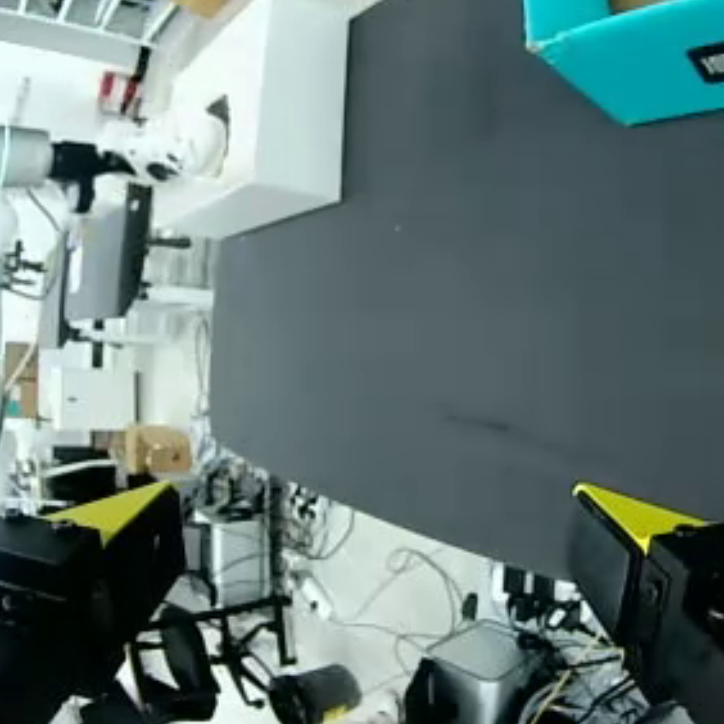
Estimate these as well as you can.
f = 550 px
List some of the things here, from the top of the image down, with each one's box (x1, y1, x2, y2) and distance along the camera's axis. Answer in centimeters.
brown cardboard box: [3, 341, 39, 418], 344.8 cm
white box: [39, 352, 139, 431], 343.6 cm
brown cardboard box: [108, 424, 193, 478], 273.3 cm

